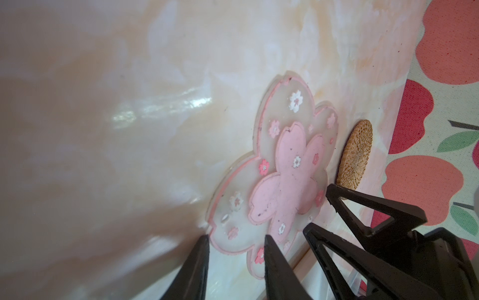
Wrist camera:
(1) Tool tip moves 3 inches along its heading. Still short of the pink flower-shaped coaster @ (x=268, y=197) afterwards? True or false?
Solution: false
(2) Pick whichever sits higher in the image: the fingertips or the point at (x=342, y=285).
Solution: the fingertips
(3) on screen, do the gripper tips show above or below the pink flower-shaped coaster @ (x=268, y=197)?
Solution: below
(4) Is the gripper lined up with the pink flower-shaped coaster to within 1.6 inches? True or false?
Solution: true
